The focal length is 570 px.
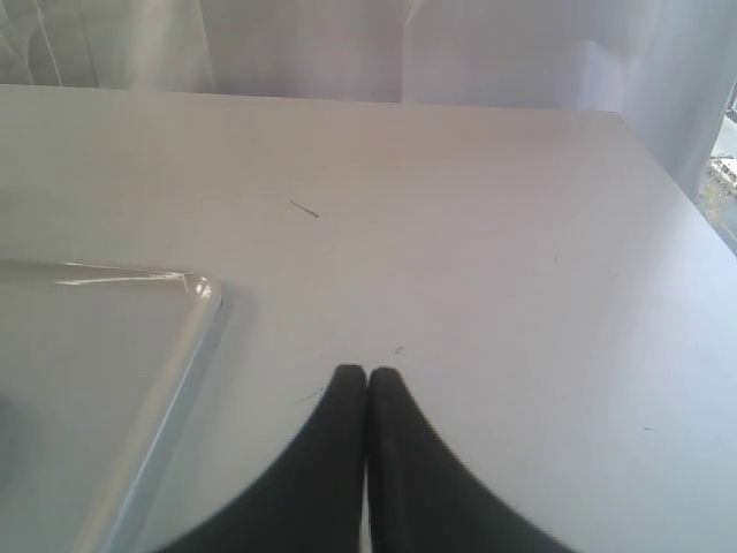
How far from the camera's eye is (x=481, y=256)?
44.3cm

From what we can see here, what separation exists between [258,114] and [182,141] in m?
0.10

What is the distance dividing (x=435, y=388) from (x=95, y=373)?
0.20 m

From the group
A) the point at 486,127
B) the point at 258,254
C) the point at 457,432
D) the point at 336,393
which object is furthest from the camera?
the point at 486,127

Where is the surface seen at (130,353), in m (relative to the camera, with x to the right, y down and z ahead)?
(-0.146, 0.062, 0.353)

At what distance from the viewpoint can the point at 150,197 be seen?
0.51m

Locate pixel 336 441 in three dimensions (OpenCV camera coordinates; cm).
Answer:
(-0.4, 2.8, 8.4)

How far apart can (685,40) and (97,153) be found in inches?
26.77

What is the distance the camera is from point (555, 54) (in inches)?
27.40

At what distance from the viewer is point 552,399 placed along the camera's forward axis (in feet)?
1.07

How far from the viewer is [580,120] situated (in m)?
0.68

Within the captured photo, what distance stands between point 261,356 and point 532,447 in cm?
16.5

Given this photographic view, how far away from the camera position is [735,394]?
0.33 meters

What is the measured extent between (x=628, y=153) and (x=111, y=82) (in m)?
0.64

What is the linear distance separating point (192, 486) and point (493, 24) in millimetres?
603

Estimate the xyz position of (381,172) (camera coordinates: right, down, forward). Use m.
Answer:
(0.015, -0.080, 0.562)

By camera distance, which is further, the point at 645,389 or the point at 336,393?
the point at 645,389

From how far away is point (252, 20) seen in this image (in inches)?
27.14

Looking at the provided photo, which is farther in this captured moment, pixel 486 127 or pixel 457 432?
pixel 486 127

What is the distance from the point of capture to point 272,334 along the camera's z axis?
367 mm

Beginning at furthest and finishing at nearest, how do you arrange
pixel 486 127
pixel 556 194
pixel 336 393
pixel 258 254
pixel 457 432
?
pixel 486 127 > pixel 556 194 > pixel 258 254 > pixel 457 432 > pixel 336 393

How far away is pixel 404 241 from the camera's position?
0.46 meters

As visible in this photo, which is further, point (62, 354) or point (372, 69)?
point (372, 69)
